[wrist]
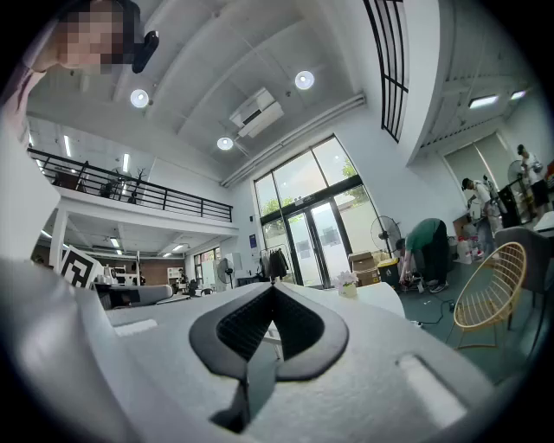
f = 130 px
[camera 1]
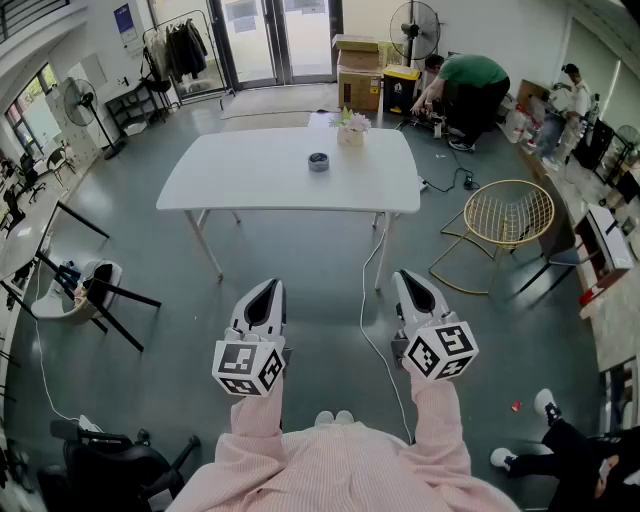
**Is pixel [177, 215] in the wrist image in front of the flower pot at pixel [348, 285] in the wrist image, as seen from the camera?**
no

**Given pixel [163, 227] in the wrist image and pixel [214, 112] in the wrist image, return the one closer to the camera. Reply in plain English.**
Pixel [163, 227] in the wrist image is closest.

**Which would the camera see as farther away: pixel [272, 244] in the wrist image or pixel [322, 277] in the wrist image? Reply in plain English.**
The more distant is pixel [272, 244] in the wrist image.

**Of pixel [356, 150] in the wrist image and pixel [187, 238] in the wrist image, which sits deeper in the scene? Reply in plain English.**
I'd go with pixel [187, 238] in the wrist image.

